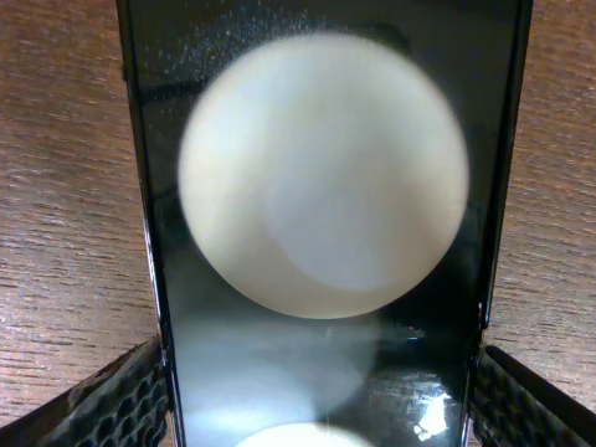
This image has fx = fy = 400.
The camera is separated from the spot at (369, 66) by 6.9 cm.
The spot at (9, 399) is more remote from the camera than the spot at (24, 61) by 2.4 cm.
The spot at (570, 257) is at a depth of 8.9 cm.
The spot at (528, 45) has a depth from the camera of 7.7 cm.
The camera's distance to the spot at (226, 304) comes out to 8.4 cm.
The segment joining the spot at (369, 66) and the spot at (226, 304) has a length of 5.4 cm.
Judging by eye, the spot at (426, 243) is 7.8 cm from the camera.
